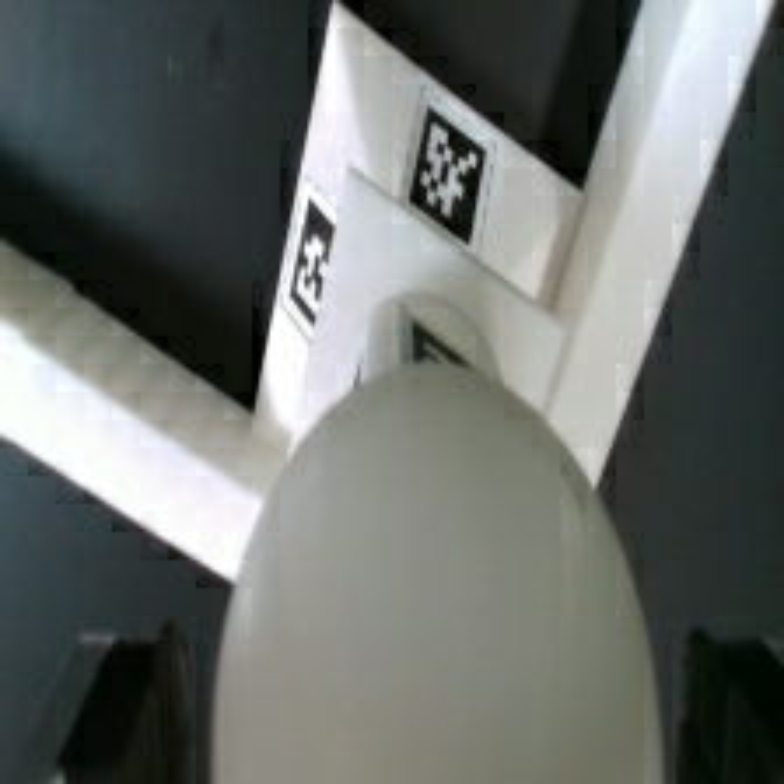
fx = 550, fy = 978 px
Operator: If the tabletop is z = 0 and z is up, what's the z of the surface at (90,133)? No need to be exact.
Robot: 0 millimeters
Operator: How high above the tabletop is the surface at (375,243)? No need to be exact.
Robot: 64 millimeters
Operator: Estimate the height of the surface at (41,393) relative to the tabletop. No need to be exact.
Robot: 30 millimeters
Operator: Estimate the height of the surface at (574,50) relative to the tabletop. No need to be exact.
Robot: 0 millimeters
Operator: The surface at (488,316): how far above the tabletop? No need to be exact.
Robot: 64 millimeters
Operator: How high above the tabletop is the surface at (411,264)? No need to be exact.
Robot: 64 millimeters
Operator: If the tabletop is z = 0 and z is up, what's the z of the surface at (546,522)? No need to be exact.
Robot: 128 millimeters
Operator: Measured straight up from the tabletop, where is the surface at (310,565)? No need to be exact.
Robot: 128 millimeters
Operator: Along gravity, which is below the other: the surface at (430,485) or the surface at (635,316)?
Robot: the surface at (635,316)
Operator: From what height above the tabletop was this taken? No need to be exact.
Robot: 188 millimeters
